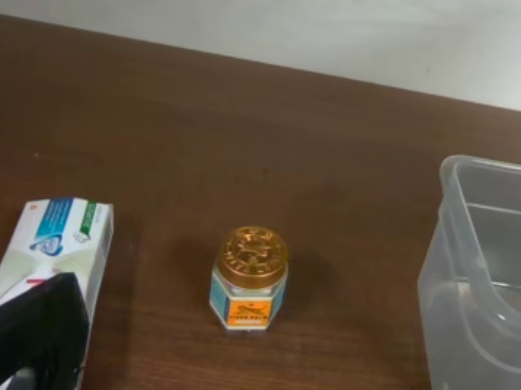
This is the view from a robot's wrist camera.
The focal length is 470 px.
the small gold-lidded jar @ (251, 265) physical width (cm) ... 4
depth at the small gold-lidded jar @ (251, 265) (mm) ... 256
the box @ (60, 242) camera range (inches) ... 11
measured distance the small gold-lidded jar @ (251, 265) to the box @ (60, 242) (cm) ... 11
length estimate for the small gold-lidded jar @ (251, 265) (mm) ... 59
